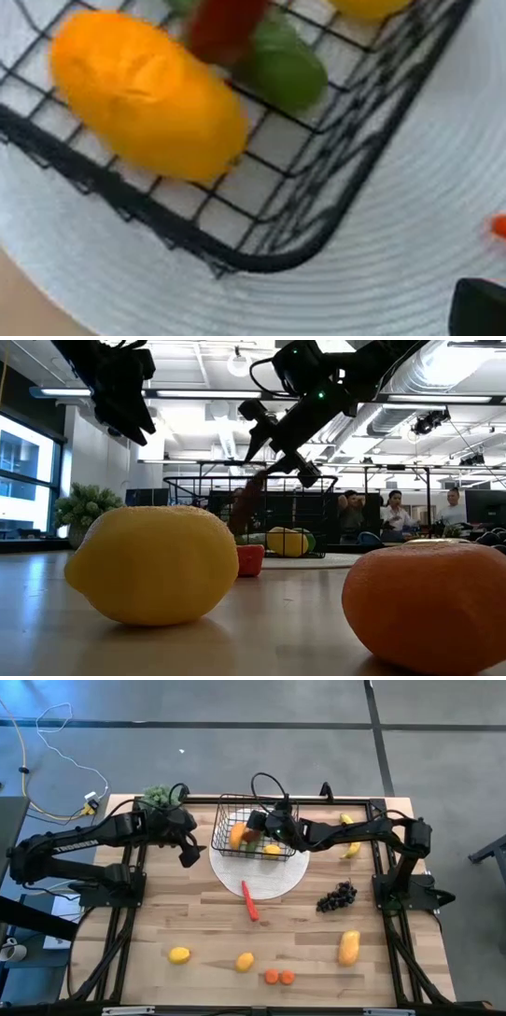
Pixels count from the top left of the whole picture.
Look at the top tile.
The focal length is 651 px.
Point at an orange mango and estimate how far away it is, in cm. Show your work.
Position in the image: (151, 95)
Endpoints: (58, 31), (234, 163)
Size in pixels = √((234 - 58)² + (163 - 31)²) = 220 px
Physical size ≈ 10.0 cm
Distance = focal length · physical size / size in pixels = 651 · 10.0 / 220 = 29.6 cm
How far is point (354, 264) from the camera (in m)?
0.300
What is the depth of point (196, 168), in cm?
29.6
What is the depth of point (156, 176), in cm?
31.9
